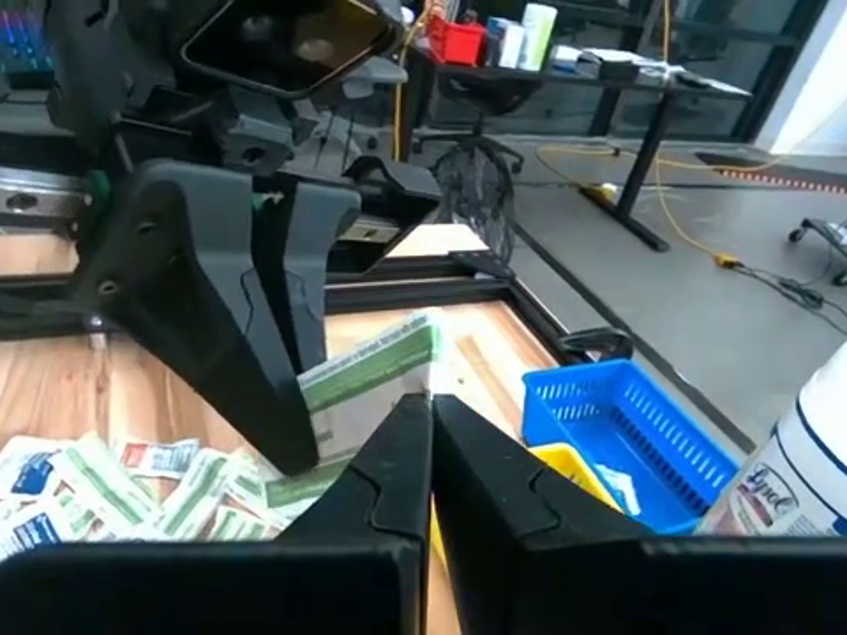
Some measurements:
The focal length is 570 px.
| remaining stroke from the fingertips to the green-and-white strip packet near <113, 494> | 8.1 inches |
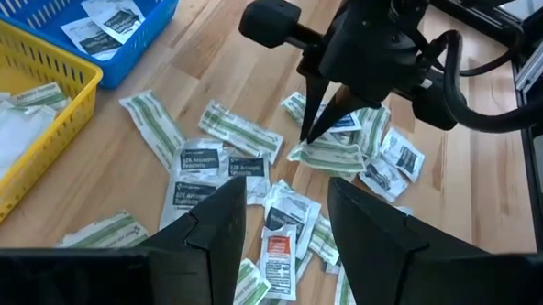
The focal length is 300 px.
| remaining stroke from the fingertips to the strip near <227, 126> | 7.6 inches |
